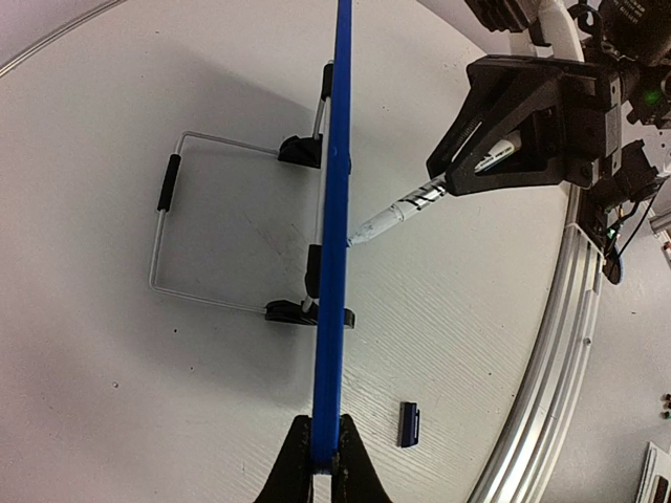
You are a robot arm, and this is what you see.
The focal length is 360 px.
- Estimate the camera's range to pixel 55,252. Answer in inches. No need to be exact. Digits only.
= 10
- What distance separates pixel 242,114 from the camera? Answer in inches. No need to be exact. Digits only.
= 14
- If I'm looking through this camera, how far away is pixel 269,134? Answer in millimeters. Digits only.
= 352
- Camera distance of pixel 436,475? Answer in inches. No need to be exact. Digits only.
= 11
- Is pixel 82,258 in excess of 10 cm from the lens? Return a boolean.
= True
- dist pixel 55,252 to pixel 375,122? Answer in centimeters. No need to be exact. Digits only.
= 37
